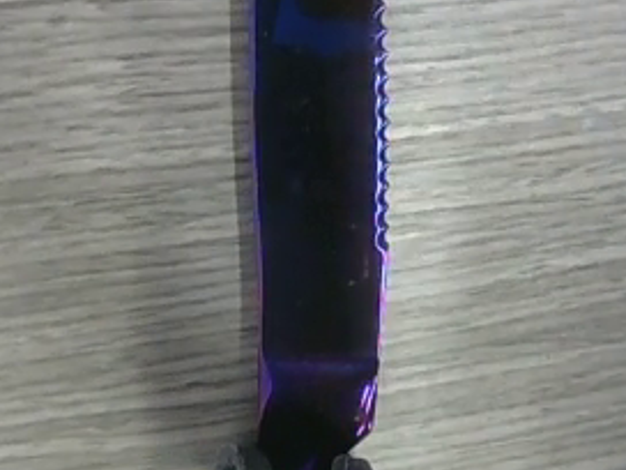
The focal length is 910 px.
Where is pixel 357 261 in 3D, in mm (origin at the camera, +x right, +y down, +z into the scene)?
(7, 4, 136)

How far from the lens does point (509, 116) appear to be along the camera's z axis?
0.458 feet

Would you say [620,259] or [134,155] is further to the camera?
[620,259]

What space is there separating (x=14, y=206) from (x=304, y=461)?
0.196ft

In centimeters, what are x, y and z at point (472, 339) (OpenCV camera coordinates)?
(2.7, 1.8, 15.0)

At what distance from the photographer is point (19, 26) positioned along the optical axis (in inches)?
4.82

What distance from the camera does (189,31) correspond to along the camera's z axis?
12.7 centimetres

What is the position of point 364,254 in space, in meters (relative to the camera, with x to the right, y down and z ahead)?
(0.008, 0.003, 0.137)

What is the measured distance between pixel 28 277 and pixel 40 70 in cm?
2.9

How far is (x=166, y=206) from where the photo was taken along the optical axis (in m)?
0.13

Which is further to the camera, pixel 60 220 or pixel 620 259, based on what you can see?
pixel 620 259

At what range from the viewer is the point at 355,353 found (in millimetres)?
140

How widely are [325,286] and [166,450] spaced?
3.8 centimetres

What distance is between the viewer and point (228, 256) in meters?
0.14

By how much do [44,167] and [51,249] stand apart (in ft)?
0.04

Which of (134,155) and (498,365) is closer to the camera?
(134,155)

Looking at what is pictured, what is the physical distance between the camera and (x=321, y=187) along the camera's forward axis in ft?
0.43

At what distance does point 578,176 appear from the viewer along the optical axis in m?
0.14

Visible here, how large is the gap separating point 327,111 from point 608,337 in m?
0.07

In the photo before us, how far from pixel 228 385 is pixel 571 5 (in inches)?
3.04

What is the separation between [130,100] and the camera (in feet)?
0.42
